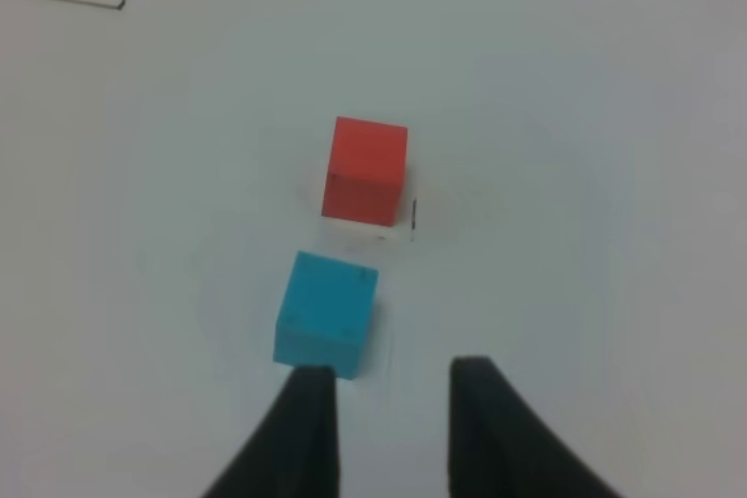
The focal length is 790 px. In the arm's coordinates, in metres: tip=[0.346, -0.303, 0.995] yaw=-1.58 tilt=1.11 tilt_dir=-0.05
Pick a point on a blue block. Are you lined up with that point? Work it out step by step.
Blue block: at (327, 313)
Spot straight below the gripper: below the picture
Error right in the picture ≈ 0.008 m
Error up in the picture ≈ 0.141 m
Picture right, in the arm's axes = (cos(yaw), sin(yaw)) = (cos(-1.58), sin(-1.58)) = (-0.009, -1.000)
Picture up, in the arm's axes = (-sin(yaw), cos(yaw)) = (1.000, -0.009)
Move = error right × picture right + error up × picture up = 0.008 × (-0.009, -1.000) + 0.141 × (1.000, -0.009) = (0.141, -0.009) m
New position = tip + move = (0.346, -0.303) + (0.141, -0.009) = (0.487, -0.312) m
Distance to move = √(0.141² + (-0.009)²) = 0.141 m
Lined up (within 0.02 m)? 0.141 ≥ 0.02, so no
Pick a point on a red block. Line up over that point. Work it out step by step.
Red block: at (366, 169)
Spot straight below the gripper: below the picture
Error right in the picture ≈ 0.026 m
Error up in the picture ≈ 0.223 m
Picture right, in the arm's axes = (cos(yaw), sin(yaw)) = (cos(-1.58), sin(-1.58)) = (-0.009, -1.000)
Picture up, in the arm's axes = (-sin(yaw), cos(yaw)) = (1.000, -0.009)
Move = error right × picture right + error up × picture up = 0.026 × (-0.009, -1.000) + 0.223 × (1.000, -0.009) = (0.223, -0.028) m
New position = tip + move = (0.346, -0.303) + (0.223, -0.028) = (0.569, -0.331) m
Distance to move = √(0.223² + (-0.028)²) = 0.225 m
Lined up to begin with (within 0.02 m)? 0.225 ≥ 0.02, so no
